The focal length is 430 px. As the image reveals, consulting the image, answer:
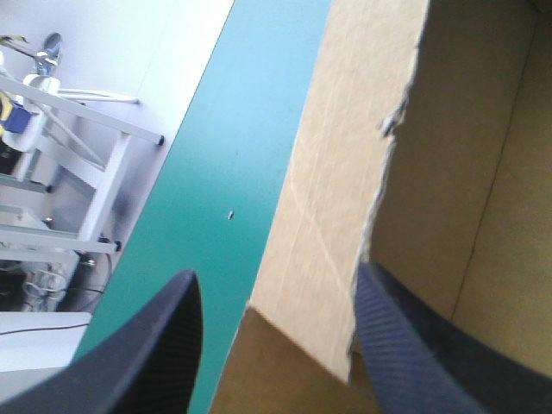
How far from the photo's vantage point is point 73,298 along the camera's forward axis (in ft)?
8.043

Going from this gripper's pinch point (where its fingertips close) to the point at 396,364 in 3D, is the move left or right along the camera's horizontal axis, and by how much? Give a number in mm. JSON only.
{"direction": "right", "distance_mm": 24}

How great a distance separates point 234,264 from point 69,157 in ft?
7.774

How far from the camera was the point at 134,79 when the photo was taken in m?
2.378

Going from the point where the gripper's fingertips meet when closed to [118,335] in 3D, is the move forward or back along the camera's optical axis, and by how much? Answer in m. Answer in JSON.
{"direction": "back", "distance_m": 0.036}

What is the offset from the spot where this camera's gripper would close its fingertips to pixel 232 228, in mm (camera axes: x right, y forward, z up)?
(-50, 397, -21)

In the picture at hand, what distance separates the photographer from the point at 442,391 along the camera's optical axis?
0.211 ft

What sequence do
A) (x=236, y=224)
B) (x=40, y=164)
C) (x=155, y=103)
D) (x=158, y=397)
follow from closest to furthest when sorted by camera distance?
(x=158, y=397), (x=236, y=224), (x=155, y=103), (x=40, y=164)

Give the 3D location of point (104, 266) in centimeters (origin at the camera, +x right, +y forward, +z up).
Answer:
(-91.7, 234.8, -44.5)

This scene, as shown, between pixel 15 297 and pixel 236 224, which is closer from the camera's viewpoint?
pixel 236 224

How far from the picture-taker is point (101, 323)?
2.196ft

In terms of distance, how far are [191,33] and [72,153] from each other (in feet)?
3.467

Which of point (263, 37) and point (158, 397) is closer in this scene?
point (158, 397)

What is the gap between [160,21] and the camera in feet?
7.651

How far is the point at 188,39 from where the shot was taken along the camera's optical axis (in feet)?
6.978

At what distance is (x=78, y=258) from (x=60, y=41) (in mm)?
1622

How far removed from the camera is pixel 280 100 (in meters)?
0.507

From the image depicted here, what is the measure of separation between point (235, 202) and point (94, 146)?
7.484ft

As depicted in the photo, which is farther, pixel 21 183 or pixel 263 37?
pixel 21 183

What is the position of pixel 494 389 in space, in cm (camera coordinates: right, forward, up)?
(3.2, 6.2, -3.0)

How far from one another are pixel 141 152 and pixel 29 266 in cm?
103.1

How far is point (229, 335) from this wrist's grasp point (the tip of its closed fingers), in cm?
39.4

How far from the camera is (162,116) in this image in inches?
84.18

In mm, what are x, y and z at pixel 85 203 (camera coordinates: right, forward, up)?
(-1126, 2590, -105)

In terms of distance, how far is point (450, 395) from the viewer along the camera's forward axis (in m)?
0.062

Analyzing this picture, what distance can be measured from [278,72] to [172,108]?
5.483 ft

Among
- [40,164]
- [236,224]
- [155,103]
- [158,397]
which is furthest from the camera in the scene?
[40,164]
